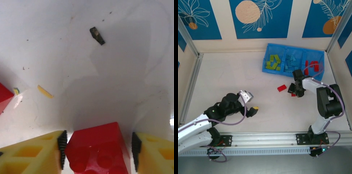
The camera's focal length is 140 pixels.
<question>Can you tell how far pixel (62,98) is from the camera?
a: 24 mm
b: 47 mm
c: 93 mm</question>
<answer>c</answer>
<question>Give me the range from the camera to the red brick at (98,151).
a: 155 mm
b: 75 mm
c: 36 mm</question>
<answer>b</answer>
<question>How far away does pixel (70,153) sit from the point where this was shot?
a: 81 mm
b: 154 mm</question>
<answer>a</answer>
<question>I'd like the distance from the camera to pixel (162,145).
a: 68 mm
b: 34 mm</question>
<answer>a</answer>
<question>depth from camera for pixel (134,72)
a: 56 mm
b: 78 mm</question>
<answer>b</answer>
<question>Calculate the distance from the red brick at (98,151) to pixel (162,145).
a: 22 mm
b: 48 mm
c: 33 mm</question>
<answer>c</answer>
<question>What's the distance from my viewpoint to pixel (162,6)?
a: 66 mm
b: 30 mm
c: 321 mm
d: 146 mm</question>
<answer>a</answer>
